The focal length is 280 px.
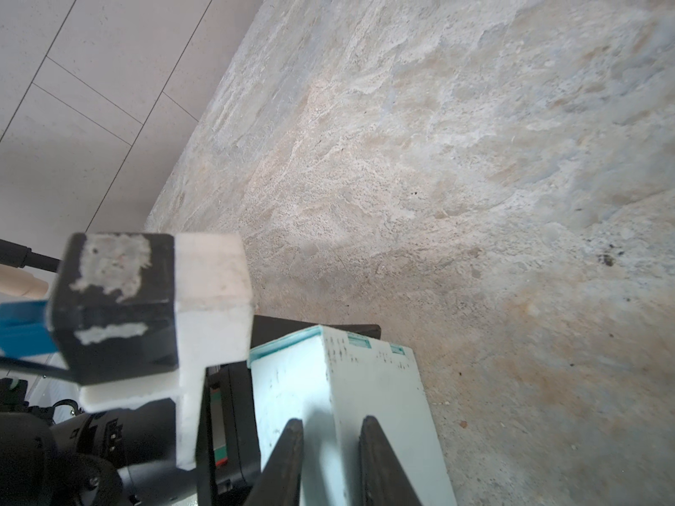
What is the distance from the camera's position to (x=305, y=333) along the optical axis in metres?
0.106

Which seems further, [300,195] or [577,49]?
[300,195]

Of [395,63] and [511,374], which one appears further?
[395,63]

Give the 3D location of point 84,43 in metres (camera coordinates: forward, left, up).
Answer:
(0.398, 0.348, 0.269)

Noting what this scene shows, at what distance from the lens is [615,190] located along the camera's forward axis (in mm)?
159

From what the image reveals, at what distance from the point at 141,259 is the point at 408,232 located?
17.4cm

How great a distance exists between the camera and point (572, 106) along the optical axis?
0.185m

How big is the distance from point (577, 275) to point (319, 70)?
12.19 inches

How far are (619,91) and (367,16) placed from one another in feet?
0.805

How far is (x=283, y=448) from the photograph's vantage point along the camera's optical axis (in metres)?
0.075

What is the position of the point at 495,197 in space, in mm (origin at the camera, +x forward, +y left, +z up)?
(188, -101, 32)

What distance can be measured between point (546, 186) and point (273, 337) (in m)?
0.178

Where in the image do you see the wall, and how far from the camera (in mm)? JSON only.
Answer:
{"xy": [97, 110], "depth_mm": 426}

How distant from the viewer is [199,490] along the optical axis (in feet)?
0.334

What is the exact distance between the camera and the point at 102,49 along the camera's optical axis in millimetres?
411

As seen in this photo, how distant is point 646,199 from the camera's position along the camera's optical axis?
152 millimetres

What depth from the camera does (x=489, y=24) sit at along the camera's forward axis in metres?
0.237

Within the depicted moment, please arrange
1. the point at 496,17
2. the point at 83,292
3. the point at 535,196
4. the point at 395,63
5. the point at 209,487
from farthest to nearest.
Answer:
the point at 395,63 → the point at 496,17 → the point at 535,196 → the point at 209,487 → the point at 83,292
